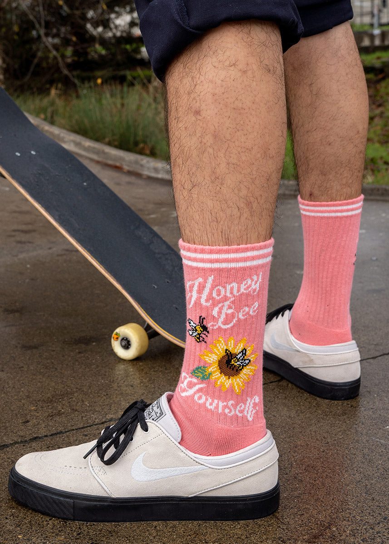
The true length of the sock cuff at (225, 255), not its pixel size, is ten centimetres.
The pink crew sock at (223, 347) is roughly eight centimetres across.
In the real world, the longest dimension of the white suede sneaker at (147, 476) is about thirty centimetres.
